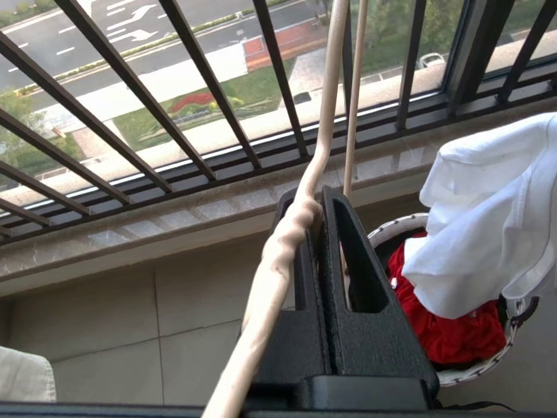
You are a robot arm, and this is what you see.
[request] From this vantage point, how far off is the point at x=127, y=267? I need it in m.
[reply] 1.41 metres
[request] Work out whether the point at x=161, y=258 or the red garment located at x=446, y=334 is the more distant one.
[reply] the point at x=161, y=258
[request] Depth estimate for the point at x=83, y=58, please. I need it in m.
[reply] 0.67 metres
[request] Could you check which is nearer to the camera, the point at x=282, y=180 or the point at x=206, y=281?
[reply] the point at x=282, y=180
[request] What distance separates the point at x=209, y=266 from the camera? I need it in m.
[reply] 1.34 metres
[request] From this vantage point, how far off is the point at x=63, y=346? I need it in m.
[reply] 1.36 metres
